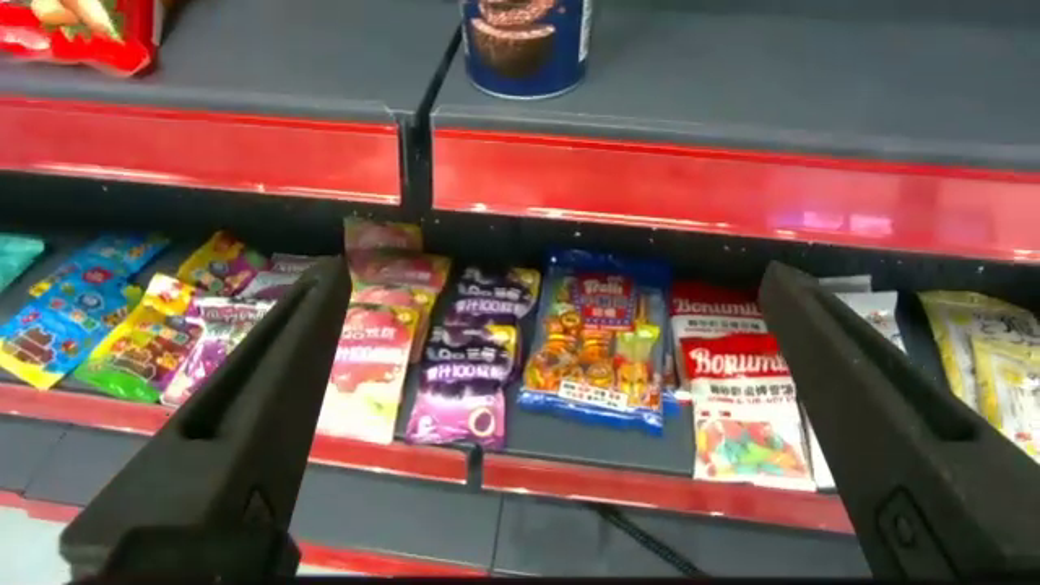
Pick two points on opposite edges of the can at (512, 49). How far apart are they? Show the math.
Physical size ≈ 6.2 cm
Edges: (463, 49), (587, 49)
Size in the image = 587 - 463 = 124 px
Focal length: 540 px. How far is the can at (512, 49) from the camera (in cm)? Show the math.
Depth = focal length * physical size / size in the image = 540 * 6.2 / 124 = 27.0 cm
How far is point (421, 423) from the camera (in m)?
0.593
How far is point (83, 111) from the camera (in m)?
0.284
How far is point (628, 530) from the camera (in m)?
0.909
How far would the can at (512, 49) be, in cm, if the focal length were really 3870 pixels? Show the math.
Depth = focal length * physical size / size in the image = 3870 * 6.2 / 124 = 193.5 cm
